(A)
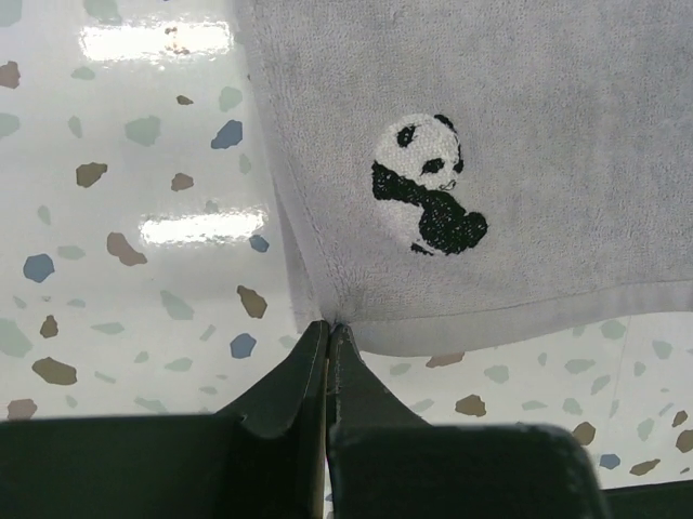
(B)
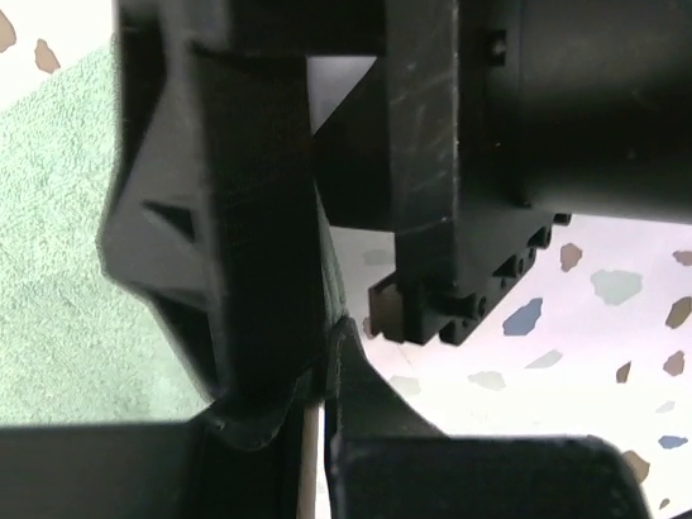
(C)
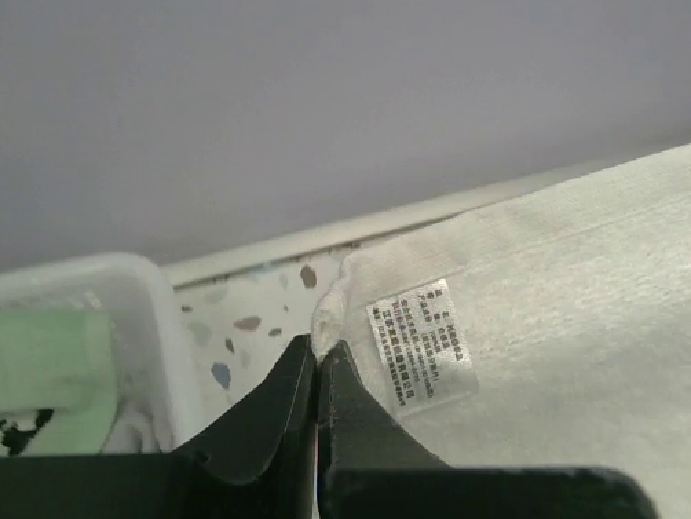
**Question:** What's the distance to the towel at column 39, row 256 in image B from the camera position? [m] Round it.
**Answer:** Approximately 0.19 metres.

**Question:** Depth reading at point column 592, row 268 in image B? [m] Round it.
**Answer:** That's 0.19 metres.

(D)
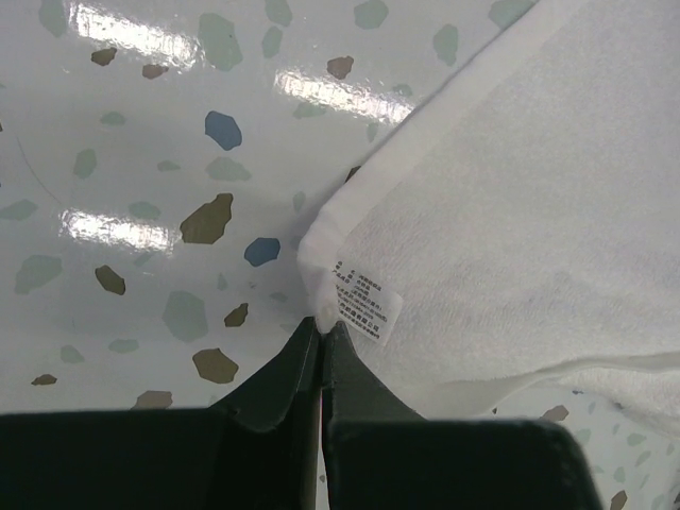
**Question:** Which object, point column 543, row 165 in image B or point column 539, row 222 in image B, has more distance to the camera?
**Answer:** I'd go with point column 539, row 222 in image B.

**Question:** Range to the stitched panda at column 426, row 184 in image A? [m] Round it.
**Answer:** It's roughly 0.18 metres from the lens.

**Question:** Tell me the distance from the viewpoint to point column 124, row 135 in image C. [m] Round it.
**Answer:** 0.31 metres from the camera.

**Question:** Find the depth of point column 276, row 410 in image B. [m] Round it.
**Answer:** The depth is 0.08 metres.

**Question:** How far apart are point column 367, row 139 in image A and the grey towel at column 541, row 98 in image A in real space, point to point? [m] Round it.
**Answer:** approx 0.08 metres

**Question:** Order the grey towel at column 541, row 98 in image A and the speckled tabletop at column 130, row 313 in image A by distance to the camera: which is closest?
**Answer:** The grey towel, it seems.

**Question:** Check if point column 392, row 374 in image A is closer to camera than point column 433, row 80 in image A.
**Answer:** no

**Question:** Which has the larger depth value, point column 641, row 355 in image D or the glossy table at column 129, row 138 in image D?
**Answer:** That would be point column 641, row 355 in image D.

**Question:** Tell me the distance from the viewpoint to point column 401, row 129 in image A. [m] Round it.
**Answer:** Roughly 0.18 metres.

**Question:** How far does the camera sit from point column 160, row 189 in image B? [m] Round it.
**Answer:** I'd say 0.10 metres.

